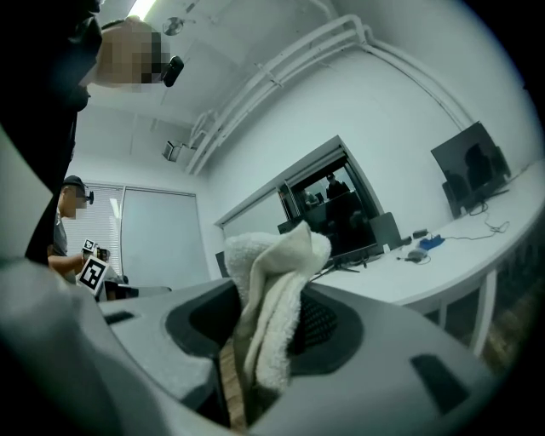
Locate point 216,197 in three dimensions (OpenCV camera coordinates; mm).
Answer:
(-859, -330, 2128)

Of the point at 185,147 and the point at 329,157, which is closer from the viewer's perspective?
the point at 329,157

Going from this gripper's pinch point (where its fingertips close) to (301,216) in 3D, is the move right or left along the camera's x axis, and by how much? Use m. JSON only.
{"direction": "right", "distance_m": 0.255}

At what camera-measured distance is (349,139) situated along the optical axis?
0.881 metres

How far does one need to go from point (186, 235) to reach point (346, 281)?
6.609ft

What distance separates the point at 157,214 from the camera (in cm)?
152.2

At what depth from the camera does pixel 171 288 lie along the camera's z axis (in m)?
1.294

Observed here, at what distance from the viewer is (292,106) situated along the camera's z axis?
4.055 feet

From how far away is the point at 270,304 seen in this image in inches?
3.20

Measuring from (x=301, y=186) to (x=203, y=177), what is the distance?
1.956 meters

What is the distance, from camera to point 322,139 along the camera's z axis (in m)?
1.031

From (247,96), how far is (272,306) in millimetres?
2031

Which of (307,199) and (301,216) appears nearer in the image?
(301,216)

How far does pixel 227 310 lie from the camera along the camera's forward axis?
83mm

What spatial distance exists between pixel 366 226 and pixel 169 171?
2683 mm

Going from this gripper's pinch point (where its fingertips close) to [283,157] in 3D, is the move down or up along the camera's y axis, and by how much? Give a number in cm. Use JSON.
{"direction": "up", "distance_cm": 68.6}

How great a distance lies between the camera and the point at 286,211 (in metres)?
1.463

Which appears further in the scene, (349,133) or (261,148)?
(261,148)

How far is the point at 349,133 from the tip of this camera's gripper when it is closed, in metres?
1.299

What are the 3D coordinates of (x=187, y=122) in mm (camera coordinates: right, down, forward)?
(-1486, -1779, 1884)

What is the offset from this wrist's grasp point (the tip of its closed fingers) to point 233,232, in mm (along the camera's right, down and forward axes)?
(-520, 215, 1918)

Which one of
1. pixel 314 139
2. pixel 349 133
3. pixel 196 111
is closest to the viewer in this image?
pixel 349 133

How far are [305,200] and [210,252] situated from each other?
1.616m

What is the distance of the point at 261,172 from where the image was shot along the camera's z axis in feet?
4.874

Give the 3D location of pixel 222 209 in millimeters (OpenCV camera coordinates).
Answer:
(-698, -115, 1986)

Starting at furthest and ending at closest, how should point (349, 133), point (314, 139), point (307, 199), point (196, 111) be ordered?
point (196, 111)
point (307, 199)
point (314, 139)
point (349, 133)
